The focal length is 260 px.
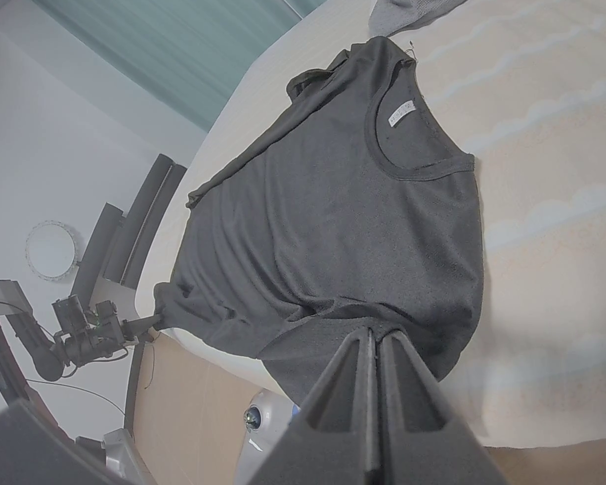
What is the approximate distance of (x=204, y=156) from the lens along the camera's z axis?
2.981 feet

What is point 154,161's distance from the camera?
2295 mm

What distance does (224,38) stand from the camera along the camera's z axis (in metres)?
1.53

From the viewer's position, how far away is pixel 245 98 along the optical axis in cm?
85.7

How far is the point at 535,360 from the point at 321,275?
0.520 ft

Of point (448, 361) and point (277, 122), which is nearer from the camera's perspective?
point (448, 361)

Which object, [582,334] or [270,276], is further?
[270,276]

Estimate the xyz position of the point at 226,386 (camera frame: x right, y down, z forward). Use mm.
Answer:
(-344, 608, 1057)

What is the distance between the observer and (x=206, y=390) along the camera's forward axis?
1.17m

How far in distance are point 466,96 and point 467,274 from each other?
16.0cm

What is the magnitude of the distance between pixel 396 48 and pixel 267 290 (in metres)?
0.33

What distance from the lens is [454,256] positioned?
135 millimetres

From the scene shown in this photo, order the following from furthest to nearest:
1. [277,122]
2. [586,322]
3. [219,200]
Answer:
1. [219,200]
2. [277,122]
3. [586,322]

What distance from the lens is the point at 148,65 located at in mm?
1874

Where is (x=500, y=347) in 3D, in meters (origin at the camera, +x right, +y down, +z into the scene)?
(0.098, 0.060, 0.105)

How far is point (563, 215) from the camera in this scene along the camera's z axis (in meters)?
0.09

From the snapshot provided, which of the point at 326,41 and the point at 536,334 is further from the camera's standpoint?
the point at 326,41

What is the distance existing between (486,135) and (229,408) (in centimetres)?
122.9

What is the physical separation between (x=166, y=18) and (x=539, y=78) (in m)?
2.36

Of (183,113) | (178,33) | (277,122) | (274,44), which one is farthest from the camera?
(183,113)

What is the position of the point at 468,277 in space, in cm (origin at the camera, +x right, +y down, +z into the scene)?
(9.2, 2.3, 12.5)

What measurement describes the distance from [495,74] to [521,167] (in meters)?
0.11

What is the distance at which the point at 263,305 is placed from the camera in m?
0.26
